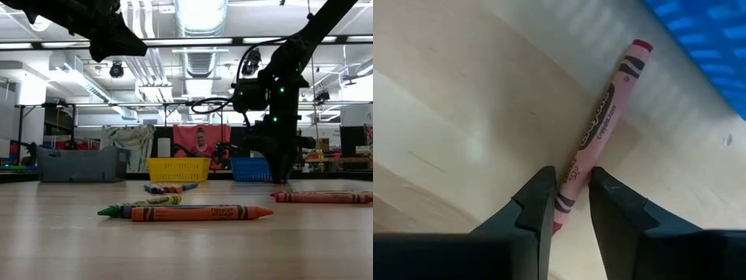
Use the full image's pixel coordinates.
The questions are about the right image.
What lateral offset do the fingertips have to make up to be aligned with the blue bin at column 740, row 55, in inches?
right by 1.7 in
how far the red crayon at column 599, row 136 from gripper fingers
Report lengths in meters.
0.023 m
